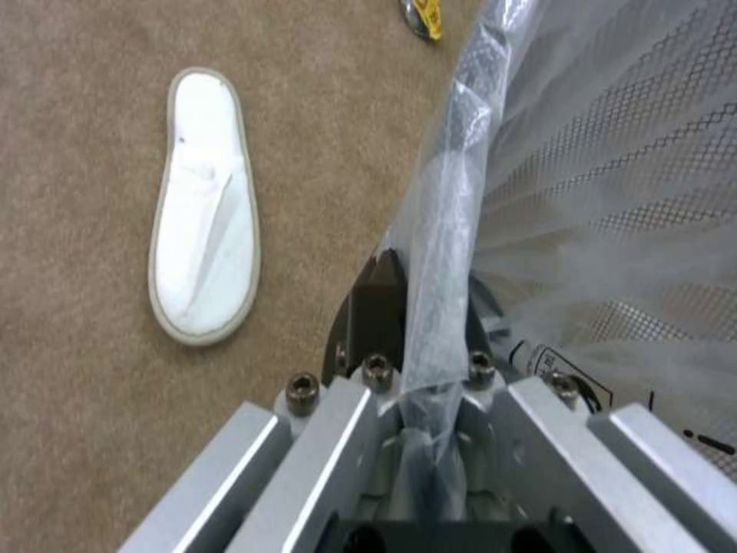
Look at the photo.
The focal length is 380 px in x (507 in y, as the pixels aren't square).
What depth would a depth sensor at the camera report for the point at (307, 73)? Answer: 52.5 centimeters
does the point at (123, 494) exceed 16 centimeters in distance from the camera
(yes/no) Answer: yes
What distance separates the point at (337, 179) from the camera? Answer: 48.4 centimeters
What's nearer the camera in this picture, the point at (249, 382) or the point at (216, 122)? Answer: the point at (249, 382)
